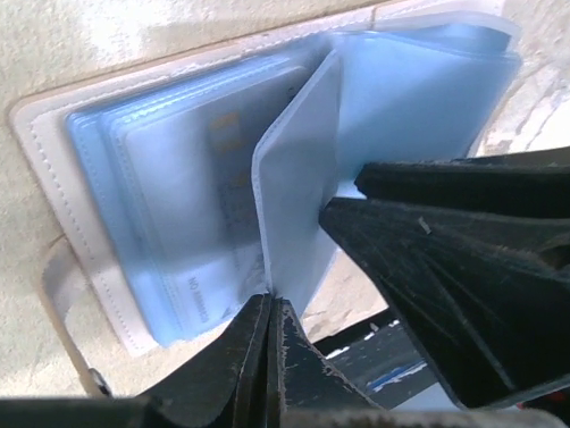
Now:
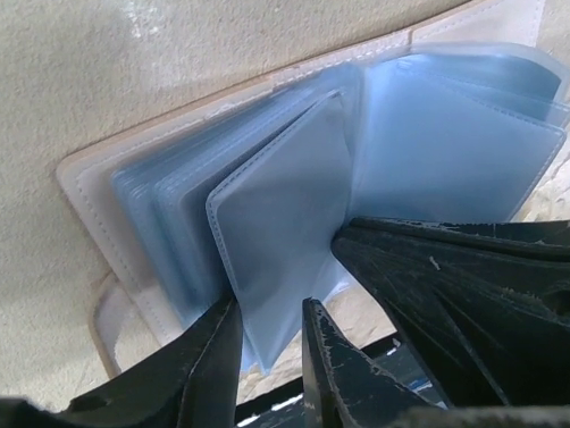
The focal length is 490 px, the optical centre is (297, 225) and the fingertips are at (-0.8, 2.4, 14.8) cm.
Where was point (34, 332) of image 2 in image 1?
out of view
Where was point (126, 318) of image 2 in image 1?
[75, 290]
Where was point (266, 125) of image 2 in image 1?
[229, 84]
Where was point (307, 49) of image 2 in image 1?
[274, 16]
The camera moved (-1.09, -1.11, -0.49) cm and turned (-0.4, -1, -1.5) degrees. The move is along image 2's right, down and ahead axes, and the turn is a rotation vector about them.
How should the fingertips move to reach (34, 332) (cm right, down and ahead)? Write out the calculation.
Same point in image 1: out of view, so can't triangulate
Depth ~ 14.5 cm
Right of the camera = (x - centre x) * depth / focal length = (34 - 297) * 14.5 / 490 = -7.8 cm
Down from the camera = (y - centre y) * depth / focal length = (332 - 225) * 14.5 / 490 = 3.2 cm
From the fingertips = (right, down, depth) - fingertips = (-7.8, 3.2, 14.5) - (-0.8, 2.4, 14.8) = (-7.0, 0.8, -0.3) cm
Would the fingertips close on that exact spot? no
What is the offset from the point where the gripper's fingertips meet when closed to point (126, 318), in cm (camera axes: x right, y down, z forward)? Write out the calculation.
Same point in image 1: (75, 290)
Lens distortion: small
With the camera's turn undone = (75, 290) rotated by (0.4, 1, 1.5) degrees = (84, 280)
Shift in x = 84 - 126 = -42 px
Pixels from centre = 84 - 297 = -213 px
Depth = (focal length * move right - pixels from centre * move ahead) / shift = (490 * (-1.09) - (-213) * (-0.49)) / (-42) = (-534.1 - 104.37) / (-42) = -638.47 / (-42) = 15.2 cm
Right of the camera = (x - centre x) * depth / focal length = (126 - 297) * 15.2 / 490 = -5.3 cm
Down from the camera = (y - centre y) * depth / focal length = (318 - 225) * 15.2 / 490 = 2.9 cm
From the fingertips = (right, down, depth) - fingertips = (-5.3, 2.9, 15.2) - (-0.8, 2.4, 14.8) = (-4.5, 0.5, 0.4) cm
Would the fingertips close on that exact spot? maybe
